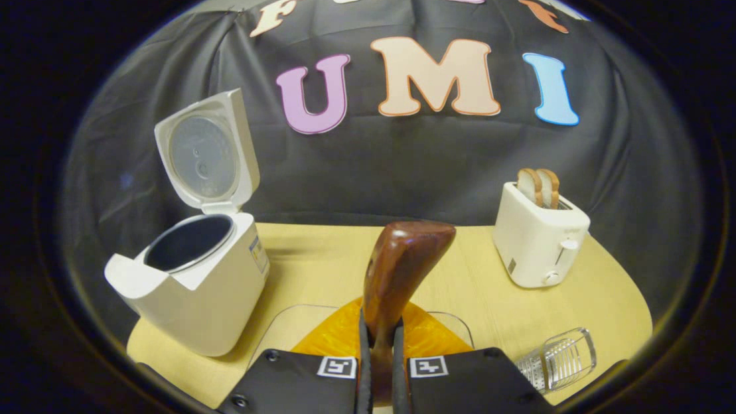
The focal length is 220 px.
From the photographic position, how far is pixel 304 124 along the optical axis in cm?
64.0

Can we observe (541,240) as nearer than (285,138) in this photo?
Yes

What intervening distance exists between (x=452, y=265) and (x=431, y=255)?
385 millimetres

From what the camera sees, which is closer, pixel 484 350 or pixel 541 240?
pixel 484 350

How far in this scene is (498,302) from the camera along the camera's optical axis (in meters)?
0.290

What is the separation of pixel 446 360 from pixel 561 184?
2.585 feet

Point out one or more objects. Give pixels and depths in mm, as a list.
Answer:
- spoon [398,267]: 79 mm

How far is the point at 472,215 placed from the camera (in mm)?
671

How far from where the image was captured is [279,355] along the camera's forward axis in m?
0.061

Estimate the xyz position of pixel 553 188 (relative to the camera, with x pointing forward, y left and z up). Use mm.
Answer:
(302, -360, 45)

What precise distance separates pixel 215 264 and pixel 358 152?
0.549 meters

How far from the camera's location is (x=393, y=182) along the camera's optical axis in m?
0.680

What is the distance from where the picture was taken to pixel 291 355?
63mm

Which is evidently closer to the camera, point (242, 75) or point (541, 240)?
point (541, 240)

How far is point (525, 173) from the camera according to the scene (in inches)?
13.77

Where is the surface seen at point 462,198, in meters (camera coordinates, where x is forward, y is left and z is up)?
(0.653, -0.307, 0.035)

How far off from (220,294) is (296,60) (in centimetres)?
76.6

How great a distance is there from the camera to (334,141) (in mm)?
654
